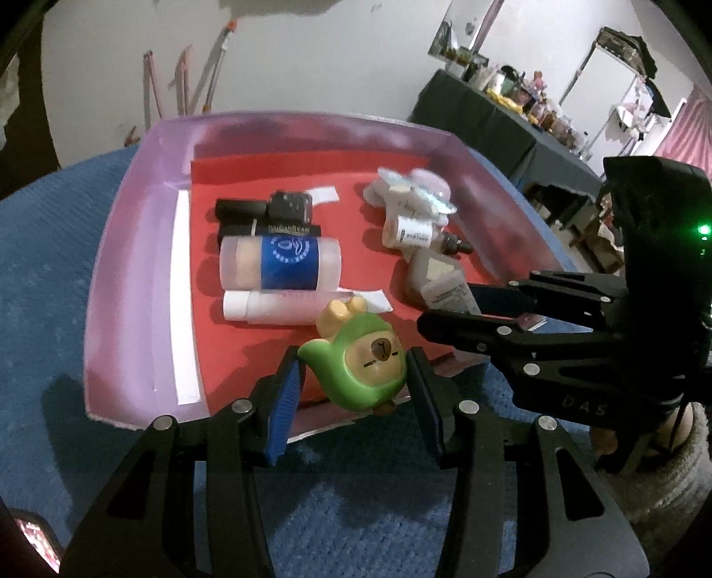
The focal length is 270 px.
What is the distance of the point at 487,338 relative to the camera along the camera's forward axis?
4.43 inches

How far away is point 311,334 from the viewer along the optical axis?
0.170m

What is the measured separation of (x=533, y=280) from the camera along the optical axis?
0.143 meters

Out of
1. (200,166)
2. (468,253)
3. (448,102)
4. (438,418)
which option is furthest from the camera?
(448,102)

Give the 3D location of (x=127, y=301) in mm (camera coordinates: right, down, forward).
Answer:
(-130, 10, 118)

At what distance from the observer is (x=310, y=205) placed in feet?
0.690

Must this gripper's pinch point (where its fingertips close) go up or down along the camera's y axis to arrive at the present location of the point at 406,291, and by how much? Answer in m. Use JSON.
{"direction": "up", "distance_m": 0.029}

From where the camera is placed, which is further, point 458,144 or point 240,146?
point 458,144

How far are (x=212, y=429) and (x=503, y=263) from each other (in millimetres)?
273

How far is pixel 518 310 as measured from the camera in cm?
14.1

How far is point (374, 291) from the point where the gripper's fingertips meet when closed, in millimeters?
80

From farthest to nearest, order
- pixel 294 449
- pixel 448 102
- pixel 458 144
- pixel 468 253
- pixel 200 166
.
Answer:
pixel 448 102, pixel 458 144, pixel 468 253, pixel 200 166, pixel 294 449

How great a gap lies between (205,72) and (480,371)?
3.999ft

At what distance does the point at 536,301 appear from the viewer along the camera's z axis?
13.6 cm

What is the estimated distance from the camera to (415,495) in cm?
12.8

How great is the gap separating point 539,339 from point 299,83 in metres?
1.234

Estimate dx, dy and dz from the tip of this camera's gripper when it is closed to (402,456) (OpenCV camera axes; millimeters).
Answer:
(30, 71, 11)

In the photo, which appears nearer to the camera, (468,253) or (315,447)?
(315,447)

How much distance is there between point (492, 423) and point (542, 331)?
0.769 feet

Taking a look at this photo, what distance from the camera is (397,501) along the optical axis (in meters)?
0.124

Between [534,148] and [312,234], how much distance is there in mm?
995

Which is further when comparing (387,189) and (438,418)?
(387,189)

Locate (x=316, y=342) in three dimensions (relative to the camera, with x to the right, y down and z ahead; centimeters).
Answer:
(-1.4, 2.2, 10.2)

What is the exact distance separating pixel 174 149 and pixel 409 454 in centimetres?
29.6

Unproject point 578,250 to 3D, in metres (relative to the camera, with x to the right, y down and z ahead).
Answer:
(2.277, -0.331, 2.074)

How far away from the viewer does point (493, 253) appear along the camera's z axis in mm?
258

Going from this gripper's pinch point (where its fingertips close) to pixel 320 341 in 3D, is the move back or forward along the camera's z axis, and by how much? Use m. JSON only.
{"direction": "back", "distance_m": 0.028}
